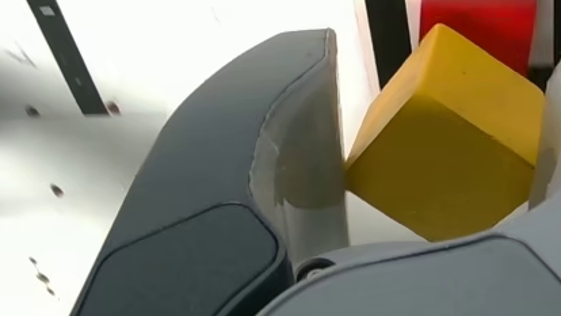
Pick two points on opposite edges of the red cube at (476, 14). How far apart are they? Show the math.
Real size ≈ 3.9 cm
Endpoints: (422, 6), (534, 24)
Size in the image = √((534 - 422)² + (24 - 6)²) = 113 px
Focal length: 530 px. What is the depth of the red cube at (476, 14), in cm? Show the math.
Depth = focal length × real size / size in the image = 530 × 3.9 / 113 = 18.3 cm
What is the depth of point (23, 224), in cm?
40.3
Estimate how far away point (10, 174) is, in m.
0.375
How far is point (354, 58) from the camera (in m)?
0.255
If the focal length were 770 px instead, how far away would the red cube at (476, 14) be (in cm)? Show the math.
Depth = focal length × real size / size in the image = 770 × 3.9 / 113 = 26.6 cm
